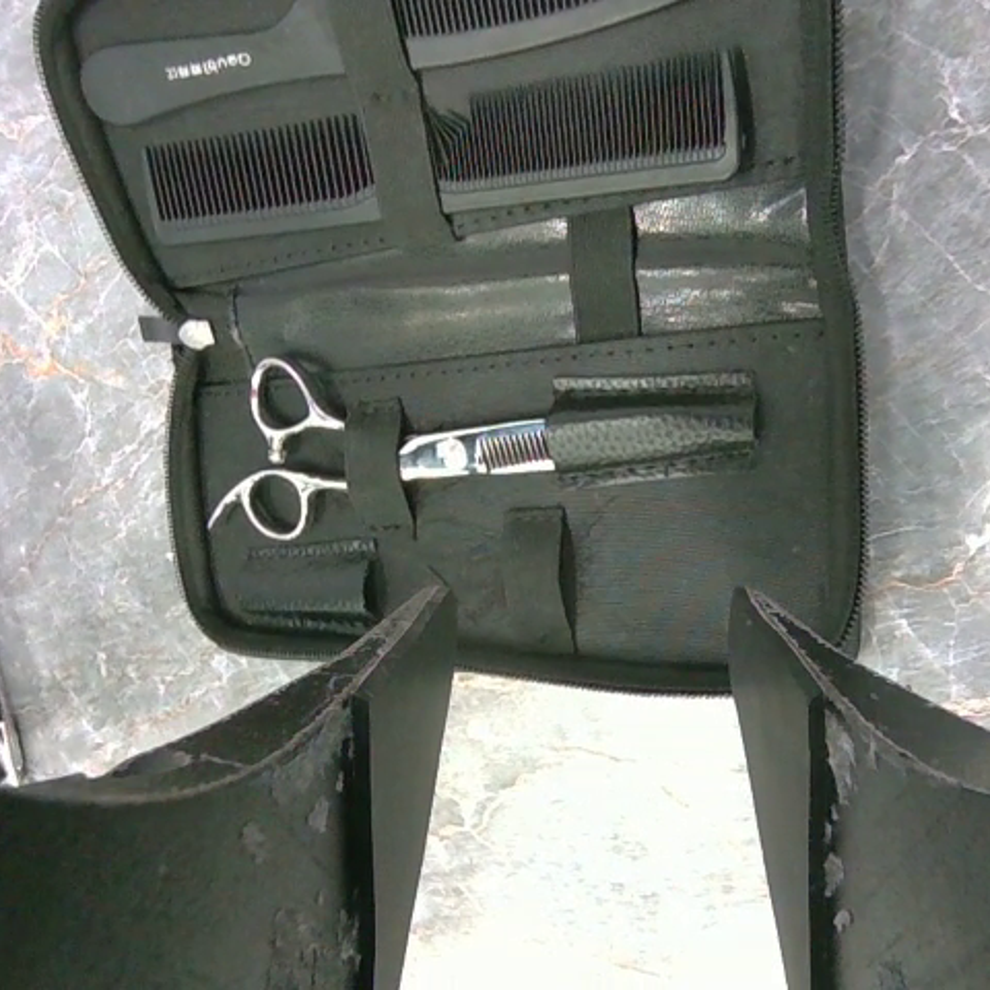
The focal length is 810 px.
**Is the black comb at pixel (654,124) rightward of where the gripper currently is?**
Yes.

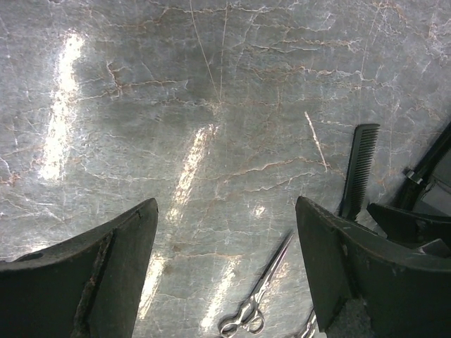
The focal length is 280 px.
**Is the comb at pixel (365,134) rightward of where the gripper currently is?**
Yes.

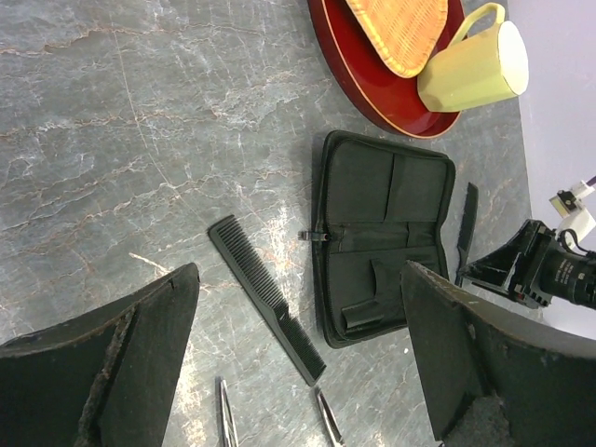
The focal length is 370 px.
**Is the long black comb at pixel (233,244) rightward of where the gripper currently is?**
No.

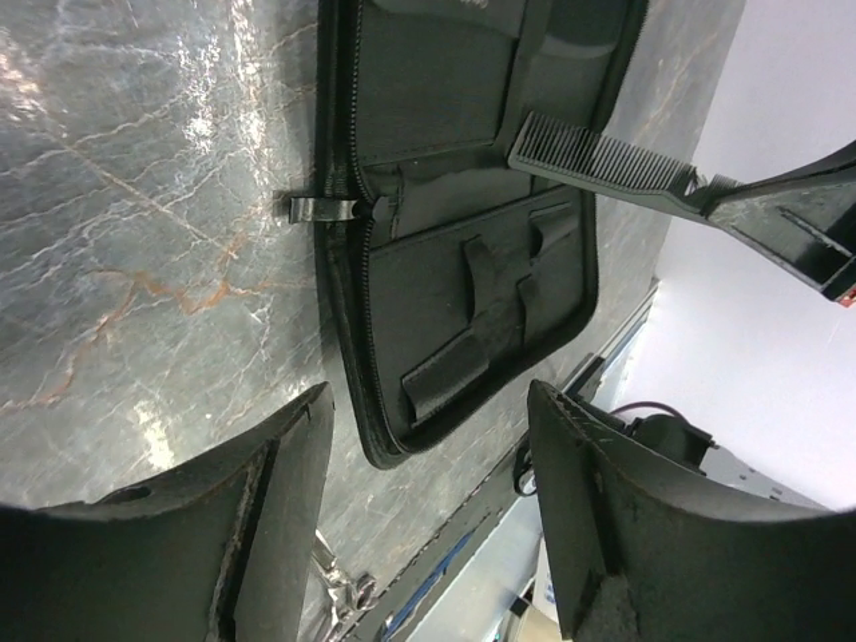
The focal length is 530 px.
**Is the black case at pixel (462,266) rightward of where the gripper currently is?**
Yes.

